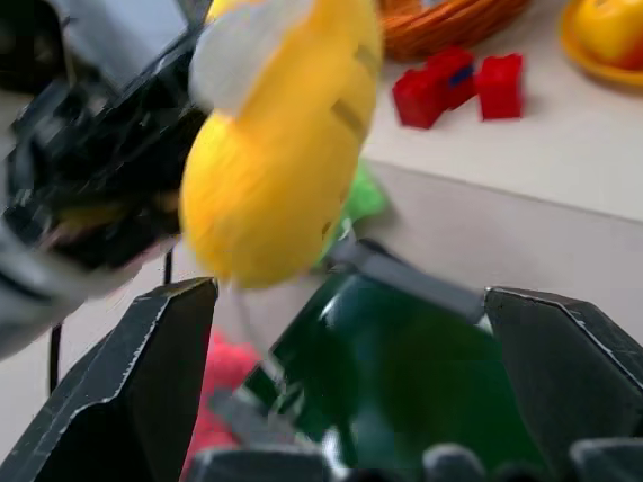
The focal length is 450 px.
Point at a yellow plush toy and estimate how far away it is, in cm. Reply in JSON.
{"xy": [285, 70], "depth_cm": 10.5}
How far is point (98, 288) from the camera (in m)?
0.156
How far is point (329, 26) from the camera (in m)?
0.109
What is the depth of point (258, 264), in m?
0.114
